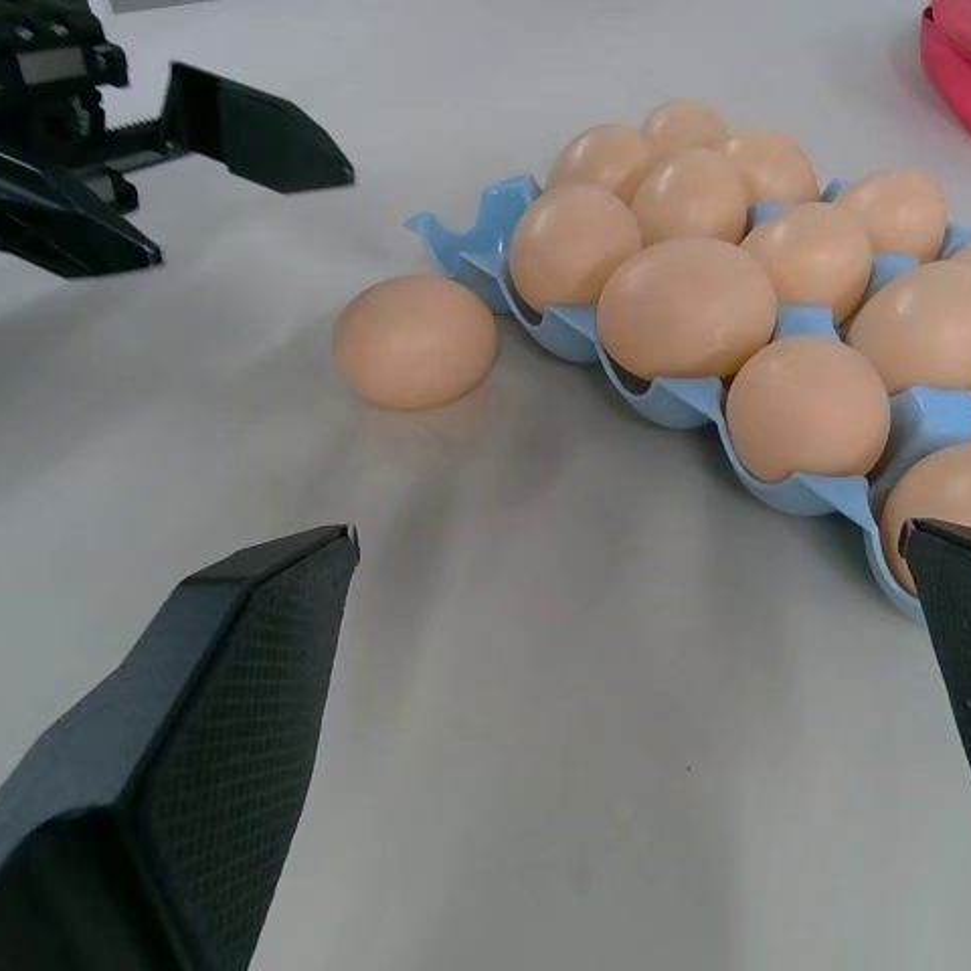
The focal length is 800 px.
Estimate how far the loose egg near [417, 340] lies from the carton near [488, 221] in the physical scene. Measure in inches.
3.5 in or so.
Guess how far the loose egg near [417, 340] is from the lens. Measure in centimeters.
About 24.2 cm.
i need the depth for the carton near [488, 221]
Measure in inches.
The depth is 12.1 in.
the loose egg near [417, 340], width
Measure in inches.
I'd estimate 2.0 in.
